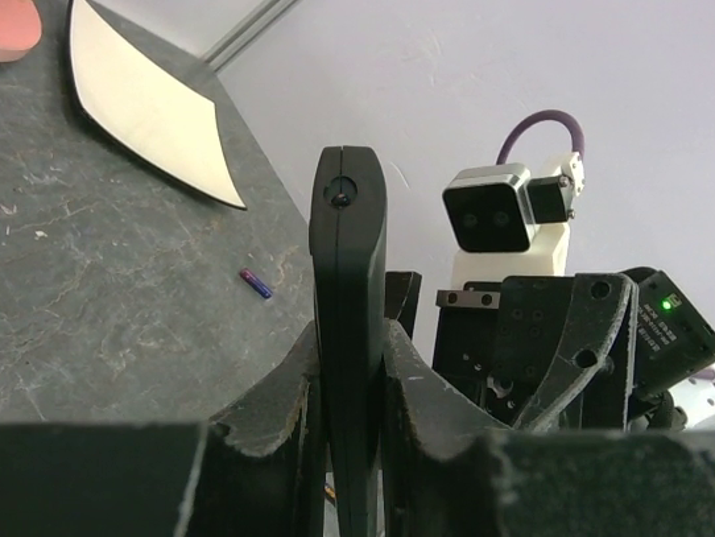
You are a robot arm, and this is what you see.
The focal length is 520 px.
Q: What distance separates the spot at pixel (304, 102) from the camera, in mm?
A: Depth: 867 mm.
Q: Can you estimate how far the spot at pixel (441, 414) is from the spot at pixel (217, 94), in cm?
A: Estimated: 84.4 cm.
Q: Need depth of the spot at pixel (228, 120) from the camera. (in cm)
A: About 80.6 cm.
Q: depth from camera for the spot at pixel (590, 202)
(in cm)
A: Depth: 75.1 cm.
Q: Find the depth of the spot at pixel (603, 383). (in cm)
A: Estimated at 20.8 cm.
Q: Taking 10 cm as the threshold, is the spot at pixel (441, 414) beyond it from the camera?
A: no
